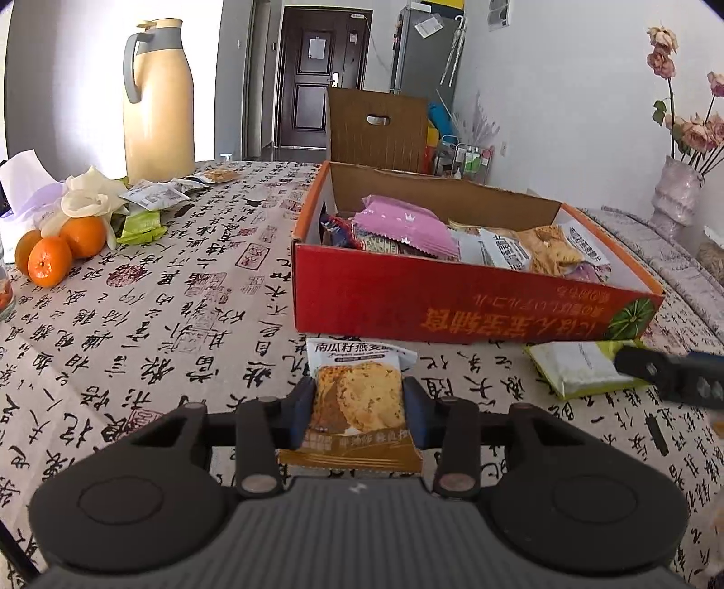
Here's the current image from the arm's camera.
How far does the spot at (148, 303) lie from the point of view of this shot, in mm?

Close to 235 millimetres.

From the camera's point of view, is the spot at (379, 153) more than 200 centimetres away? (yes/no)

no

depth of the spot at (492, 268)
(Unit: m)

0.196 metres, roughly.

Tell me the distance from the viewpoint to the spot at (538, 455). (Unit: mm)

Looks like 62 millimetres.

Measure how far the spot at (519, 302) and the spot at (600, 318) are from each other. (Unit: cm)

Estimated: 8.7 centimetres.

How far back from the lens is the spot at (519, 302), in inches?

Estimated at 8.4 inches.

